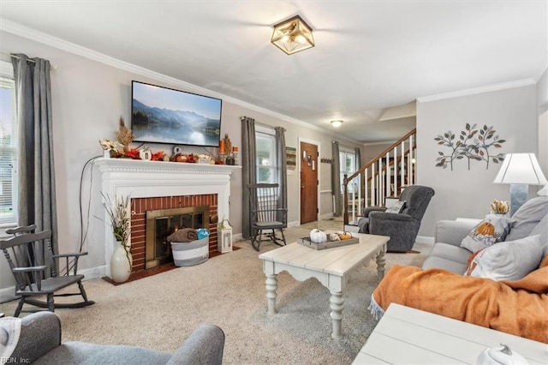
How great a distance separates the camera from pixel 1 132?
229 centimetres

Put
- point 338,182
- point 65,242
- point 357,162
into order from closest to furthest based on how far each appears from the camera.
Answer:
point 65,242 < point 338,182 < point 357,162

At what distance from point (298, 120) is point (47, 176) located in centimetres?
456

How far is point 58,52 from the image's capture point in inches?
101

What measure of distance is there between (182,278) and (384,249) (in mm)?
2155

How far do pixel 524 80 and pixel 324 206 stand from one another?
15.0 ft

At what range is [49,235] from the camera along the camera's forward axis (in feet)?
6.95

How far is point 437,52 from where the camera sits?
8.89 feet

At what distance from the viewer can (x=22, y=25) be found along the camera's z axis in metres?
2.29

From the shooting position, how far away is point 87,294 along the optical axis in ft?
7.82

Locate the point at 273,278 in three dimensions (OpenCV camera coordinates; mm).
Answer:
(-3, 751, 2014)

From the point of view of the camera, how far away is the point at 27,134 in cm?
232

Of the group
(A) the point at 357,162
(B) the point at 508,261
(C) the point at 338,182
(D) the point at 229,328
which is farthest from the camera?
(A) the point at 357,162

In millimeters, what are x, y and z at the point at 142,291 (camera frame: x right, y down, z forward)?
(-1252, 1040, 2438)

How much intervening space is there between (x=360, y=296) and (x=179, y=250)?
2.09 meters

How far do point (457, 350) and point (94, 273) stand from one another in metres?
3.27

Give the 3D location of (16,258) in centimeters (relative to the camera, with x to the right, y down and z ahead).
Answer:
(-206, 61, 204)

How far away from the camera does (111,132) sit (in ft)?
9.62

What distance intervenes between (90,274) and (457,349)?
10.7 ft

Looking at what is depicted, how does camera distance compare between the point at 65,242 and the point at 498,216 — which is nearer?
the point at 498,216

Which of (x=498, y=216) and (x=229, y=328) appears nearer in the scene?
(x=229, y=328)

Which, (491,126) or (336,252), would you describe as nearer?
(336,252)

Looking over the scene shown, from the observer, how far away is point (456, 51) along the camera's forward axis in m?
2.69
